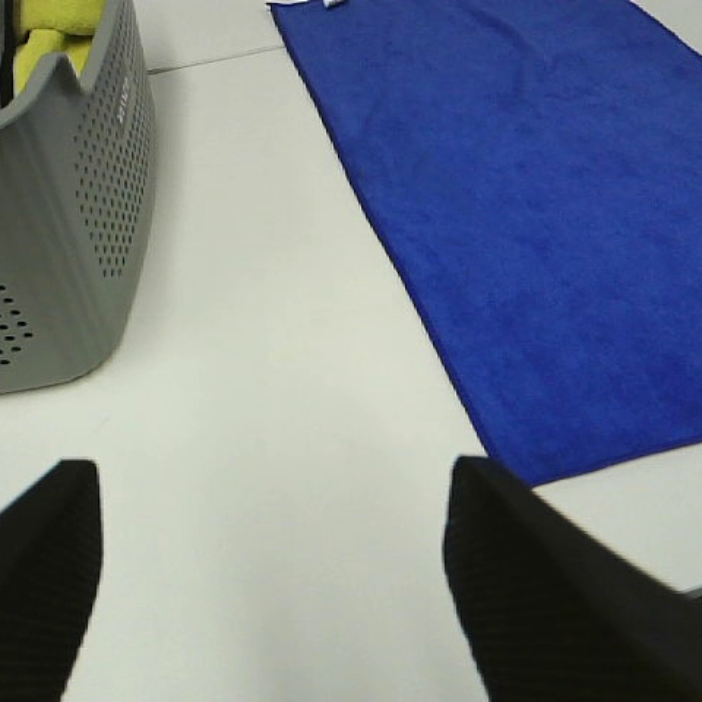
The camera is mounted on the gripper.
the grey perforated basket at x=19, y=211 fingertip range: 0.268 m
